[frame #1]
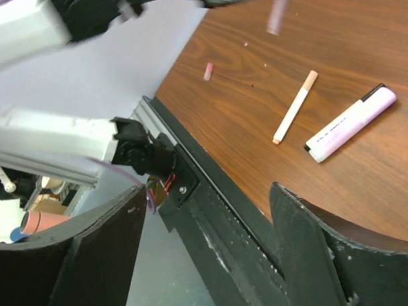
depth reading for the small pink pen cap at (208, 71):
59.1 cm
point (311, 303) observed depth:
8.8 cm
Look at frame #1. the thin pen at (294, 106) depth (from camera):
40.0 cm
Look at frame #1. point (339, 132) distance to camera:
33.3 cm
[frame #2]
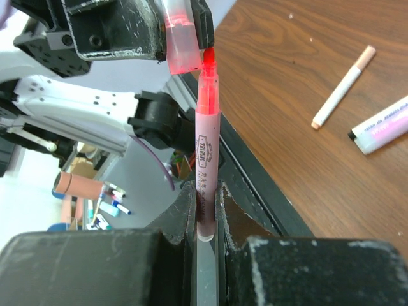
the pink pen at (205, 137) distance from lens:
11.3 cm
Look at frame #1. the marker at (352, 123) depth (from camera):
32.4 cm
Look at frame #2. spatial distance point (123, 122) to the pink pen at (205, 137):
33.4 cm
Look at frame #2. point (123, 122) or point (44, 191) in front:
point (123, 122)
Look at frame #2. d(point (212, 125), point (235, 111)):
38.3 cm
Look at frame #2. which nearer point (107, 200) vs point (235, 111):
point (235, 111)
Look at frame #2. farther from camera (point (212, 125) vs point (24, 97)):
point (24, 97)
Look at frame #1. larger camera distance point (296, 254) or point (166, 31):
point (166, 31)
